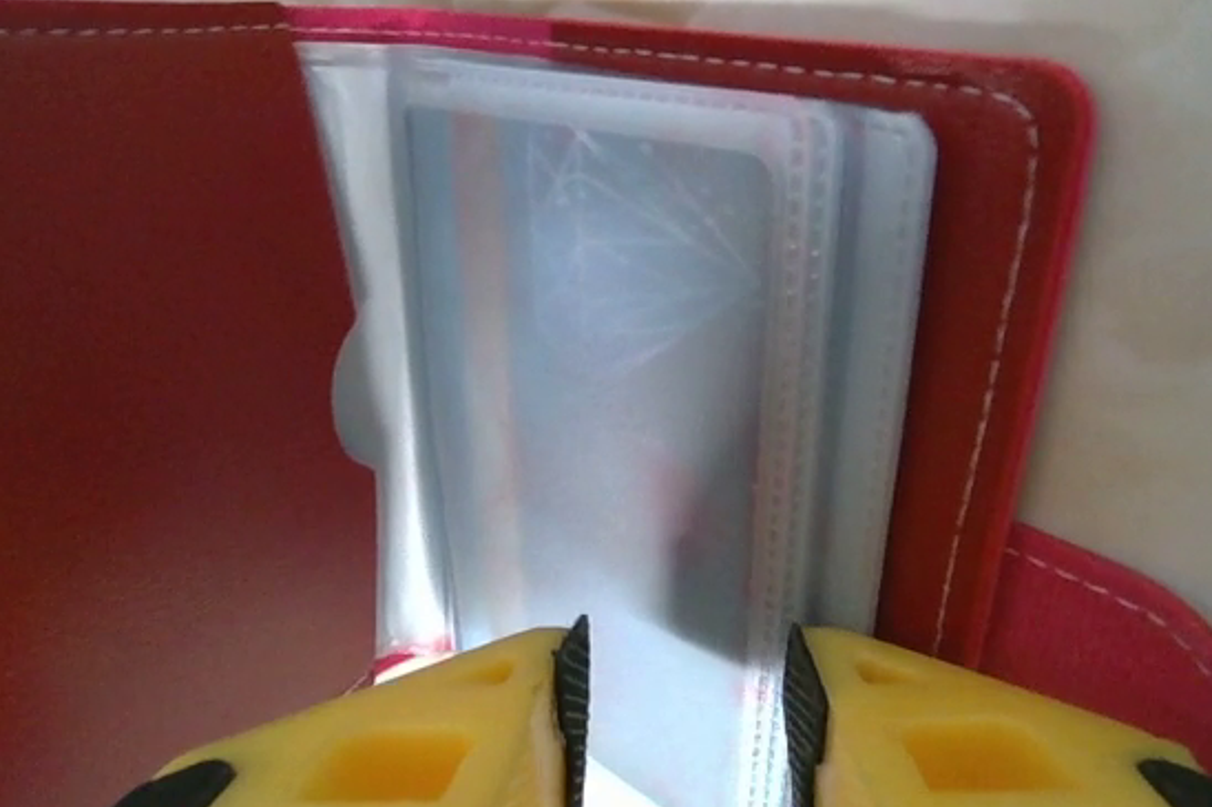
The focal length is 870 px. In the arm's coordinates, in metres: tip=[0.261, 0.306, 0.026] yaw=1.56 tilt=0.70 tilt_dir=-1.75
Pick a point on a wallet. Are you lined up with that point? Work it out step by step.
Wallet: at (178, 531)
Spot straight below the gripper: (750, 616)
Gap right in the image ~ -0.057 m
Gap up in the image ~ 0.008 m
Image right, in the arm's axes = (cos(yaw), sin(yaw)) = (cos(1.56), sin(1.56)) = (0.011, 1.000)
Image up, in the arm's axes = (-sin(yaw), cos(yaw)) = (-1.000, 0.011)
Move = gap right * image right + gap up * image up = -0.057 * (0.011, 1.000) + 0.008 * (-1.000, 0.011) = (-0.009, -0.057) m
Target = tip + move = (0.261, 0.306) + (-0.009, -0.057) = (0.252, 0.249) m
Distance to move = sqrt((-0.009)**2 + (-0.057)**2) = 0.058 m
Lined up (within 0.02 m)? 0.058 >= 0.02, so no
